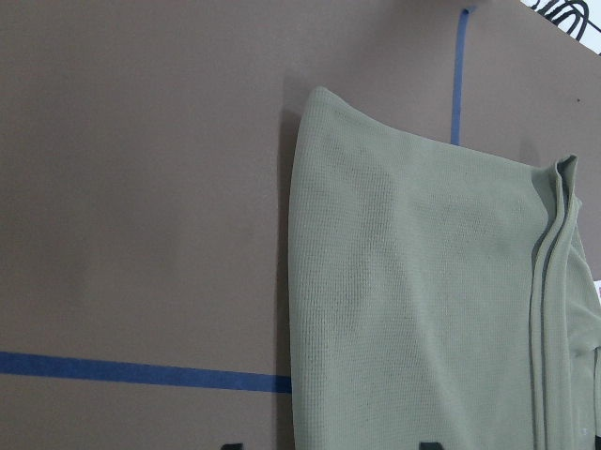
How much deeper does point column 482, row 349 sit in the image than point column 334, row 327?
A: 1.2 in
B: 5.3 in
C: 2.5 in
C
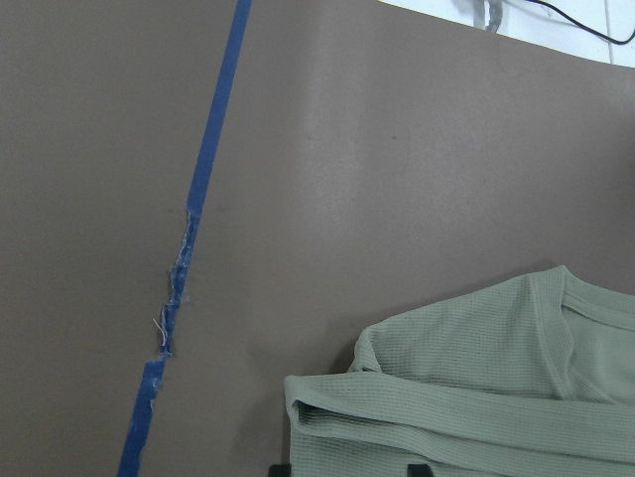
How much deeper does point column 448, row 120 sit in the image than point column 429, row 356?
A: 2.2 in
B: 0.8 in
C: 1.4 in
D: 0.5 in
A
